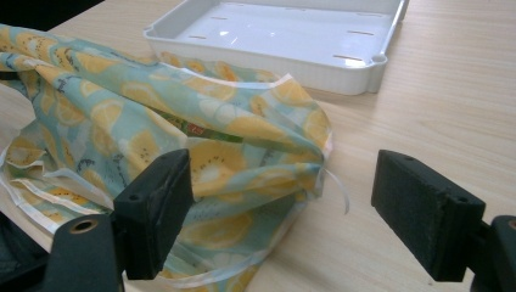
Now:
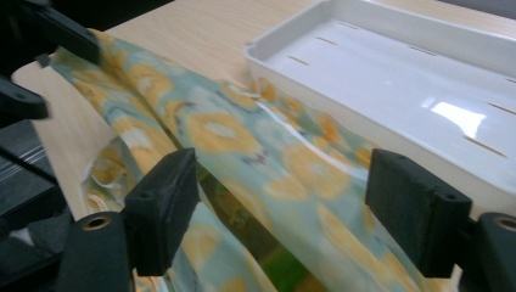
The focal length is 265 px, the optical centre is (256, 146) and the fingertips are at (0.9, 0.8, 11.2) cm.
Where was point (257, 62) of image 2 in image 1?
[156, 39]
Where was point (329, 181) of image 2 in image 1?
[220, 93]
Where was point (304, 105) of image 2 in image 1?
[202, 61]
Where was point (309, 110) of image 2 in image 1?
[208, 64]
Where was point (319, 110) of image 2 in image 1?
[215, 60]
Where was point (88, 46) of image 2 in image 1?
out of view
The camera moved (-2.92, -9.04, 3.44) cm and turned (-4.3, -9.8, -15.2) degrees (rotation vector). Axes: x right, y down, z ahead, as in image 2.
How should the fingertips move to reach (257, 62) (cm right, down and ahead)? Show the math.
Match in image 1: (156, 39)
Lens distortion: small
With the camera's turn undone = (156, 39) rotated by (4.3, 9.8, 15.2) degrees = (235, 3)
Shift in y = 3 - 62 = -59 px
Pixels from centre = 3 - 146 = -143 px
Depth = (focal length * move down - pixels from centre * move ahead) / shift = (265 * (-9.04) - (-143) * 3.44) / (-59) = (-2395.6 - (-491.92)) / (-59) = -1903.68 / (-59) = 32.3 cm
Right of the camera = (x - centre x) * depth / focal length = (257 - 256) * 32.3 / 265 = 0.1 cm
Down from the camera = (y - centre y) * depth / focal length = (62 - 146) * 32.3 / 265 = -10.2 cm
From the fingertips = (right, down, depth) - fingertips = (0.1, -10.2, 32.3) - (0.9, 0.8, 11.2) = (-0.8, -11.0, 21.1) cm
Would closing now pinch that exact spot? no
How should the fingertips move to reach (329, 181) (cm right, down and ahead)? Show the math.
Match in image 1: (220, 93)
Lens distortion: small
With the camera's turn undone = (220, 93) rotated by (4.3, 9.8, 15.2) degrees = (283, 71)
Shift in y = 71 - 181 = -110 px
Pixels from centre = 71 - 146 = -75 px
Depth = (focal length * move down - pixels from centre * move ahead) / shift = (265 * (-9.04) - (-75) * 3.44) / (-110) = (-2395.6 - (-258)) / (-110) = -2137.6 / (-110) = 19.4 cm
Right of the camera = (x - centre x) * depth / focal length = (329 - 256) * 19.4 / 265 = 5.3 cm
Down from the camera = (y - centre y) * depth / focal length = (181 - 146) * 19.4 / 265 = 2.6 cm
From the fingertips = (right, down, depth) - fingertips = (5.3, 2.6, 19.4) - (0.9, 0.8, 11.2) = (4.4, 1.8, 8.2) cm
Would closing now pinch that exact spot? no
